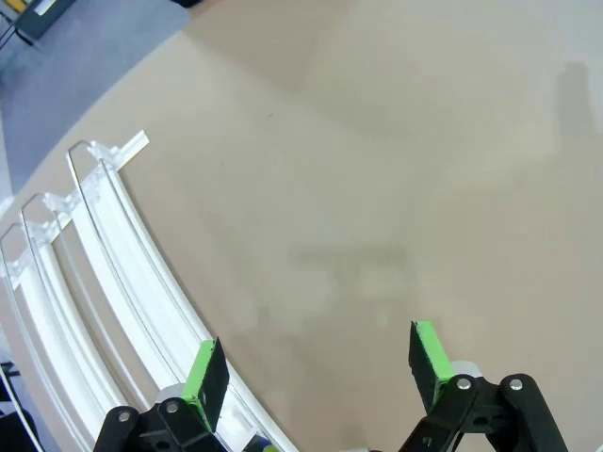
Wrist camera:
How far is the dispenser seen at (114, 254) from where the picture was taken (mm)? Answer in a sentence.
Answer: The z-distance from the camera to the dispenser seen at (114, 254) is 269 millimetres.
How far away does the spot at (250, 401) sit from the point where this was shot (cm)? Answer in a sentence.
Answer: The camera is separated from the spot at (250, 401) by 23.4 centimetres.
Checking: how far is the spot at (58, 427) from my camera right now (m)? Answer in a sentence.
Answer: The camera is separated from the spot at (58, 427) by 0.259 metres.
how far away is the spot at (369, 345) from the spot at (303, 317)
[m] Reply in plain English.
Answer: Straight-line distance, the spot at (303, 317) to the spot at (369, 345): 0.052 metres.
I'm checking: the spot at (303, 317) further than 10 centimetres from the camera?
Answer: yes
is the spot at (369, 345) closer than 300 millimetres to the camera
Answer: yes
